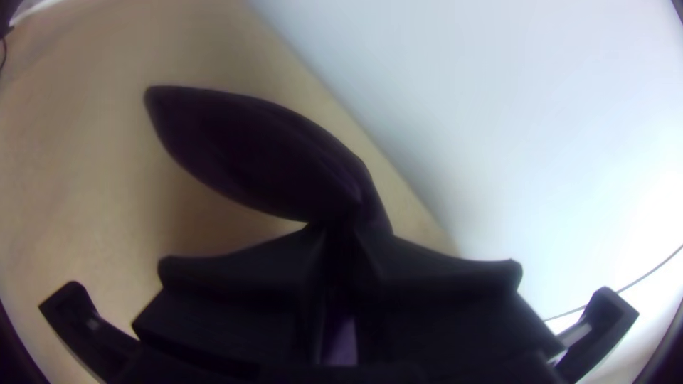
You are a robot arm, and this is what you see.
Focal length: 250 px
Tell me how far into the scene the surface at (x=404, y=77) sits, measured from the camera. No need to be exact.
47 cm.
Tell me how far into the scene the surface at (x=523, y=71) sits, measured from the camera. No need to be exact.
32 cm.
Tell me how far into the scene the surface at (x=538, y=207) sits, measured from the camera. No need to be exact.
39 cm.
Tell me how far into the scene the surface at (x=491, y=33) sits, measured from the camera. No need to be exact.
33 cm.
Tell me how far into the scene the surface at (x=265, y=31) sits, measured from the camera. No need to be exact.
45 cm.
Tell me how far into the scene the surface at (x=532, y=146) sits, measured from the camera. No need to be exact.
36 cm.
